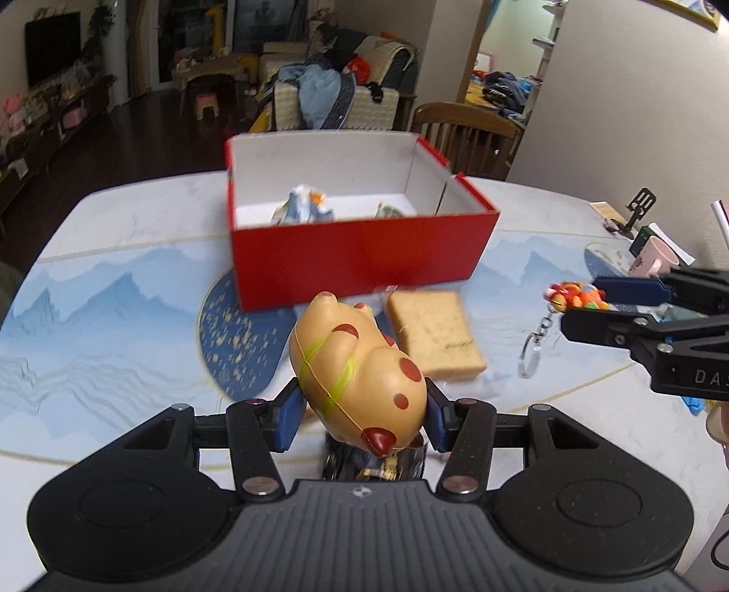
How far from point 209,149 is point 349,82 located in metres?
1.20

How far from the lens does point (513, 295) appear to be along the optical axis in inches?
16.68

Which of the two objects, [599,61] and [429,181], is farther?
[599,61]

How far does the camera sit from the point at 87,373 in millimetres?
257

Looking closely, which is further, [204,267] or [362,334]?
[204,267]

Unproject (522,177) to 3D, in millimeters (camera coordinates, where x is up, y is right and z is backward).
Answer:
(485, 626, -1146)

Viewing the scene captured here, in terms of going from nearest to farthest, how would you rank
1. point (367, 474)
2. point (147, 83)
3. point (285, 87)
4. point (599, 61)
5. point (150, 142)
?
point (367, 474) < point (599, 61) < point (285, 87) < point (150, 142) < point (147, 83)

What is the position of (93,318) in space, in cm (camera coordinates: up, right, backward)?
(-1.7, -30.4, -30.0)

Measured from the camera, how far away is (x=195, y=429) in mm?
87

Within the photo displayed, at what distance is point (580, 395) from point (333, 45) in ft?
10.56

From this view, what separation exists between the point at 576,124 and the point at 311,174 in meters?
0.95

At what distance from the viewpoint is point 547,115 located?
0.94 m

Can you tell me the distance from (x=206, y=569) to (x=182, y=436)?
0.05 meters

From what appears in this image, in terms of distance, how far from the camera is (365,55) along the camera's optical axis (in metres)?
1.83

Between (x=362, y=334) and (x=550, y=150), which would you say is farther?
(x=550, y=150)

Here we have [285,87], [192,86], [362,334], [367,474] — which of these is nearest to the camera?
[362,334]

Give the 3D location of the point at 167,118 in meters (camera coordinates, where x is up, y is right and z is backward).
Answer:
(1.816, -1.896, -2.599)

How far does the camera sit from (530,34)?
2.86 metres

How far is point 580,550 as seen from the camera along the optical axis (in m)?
0.04

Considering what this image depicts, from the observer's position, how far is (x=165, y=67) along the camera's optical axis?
10.367ft

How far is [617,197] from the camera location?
753 millimetres

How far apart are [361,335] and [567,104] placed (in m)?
1.20

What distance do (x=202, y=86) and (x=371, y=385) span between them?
368.1 cm
